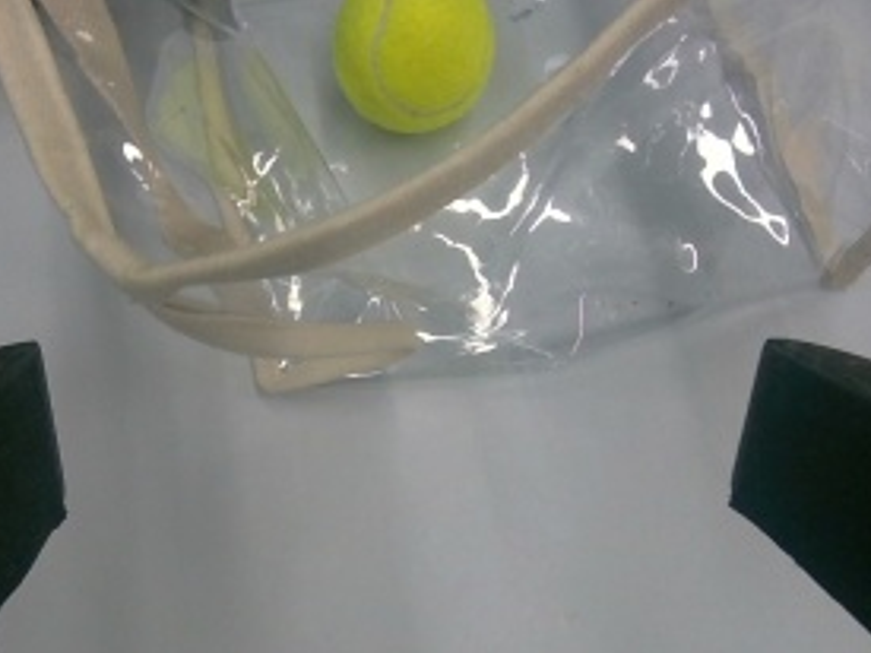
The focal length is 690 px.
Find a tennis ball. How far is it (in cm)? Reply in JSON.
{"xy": [410, 39], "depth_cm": 26.1}
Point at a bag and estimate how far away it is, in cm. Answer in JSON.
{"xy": [711, 144], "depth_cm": 30.3}
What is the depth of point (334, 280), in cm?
29.5
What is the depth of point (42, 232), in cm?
30.8
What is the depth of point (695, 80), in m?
0.31
